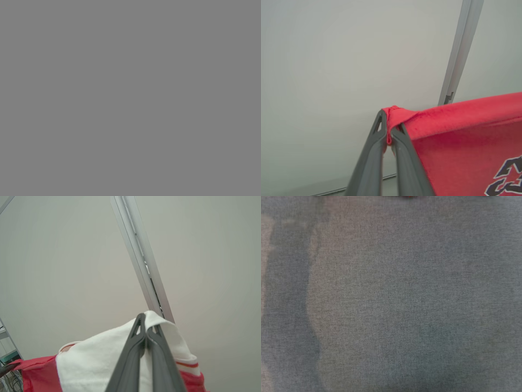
I'd like the distance from the camera to the metal rail located at (139, 258).
1. 43.5 centimeters
2. 31.0 centimeters
3. 22.1 centimeters
4. 61.0 centimeters
Answer: 1.
Is the spot at pixel (94, 318) nearer the camera than the spot at pixel (254, 259) is?
1. No
2. Yes
Answer: 1.
Tell me the distance between the metal rail located at (139, 258) and the similar pale panel located at (242, 277).
1. 29.0 centimeters
2. 16.8 centimeters
Answer: 1.
what depth is the spot at pixel (58, 315) at
1. 109.7 centimeters
2. 69.4 centimeters
Answer: 2.
Depth-wise, the similar pale panel located at (242, 277) or the spot at pixel (9, 244): which comes first?
1. the similar pale panel located at (242, 277)
2. the spot at pixel (9, 244)
Answer: 1.
Is it more than 150 centimeters from the camera to the spot at pixel (42, 336)?
1. Yes
2. No
Answer: 2.
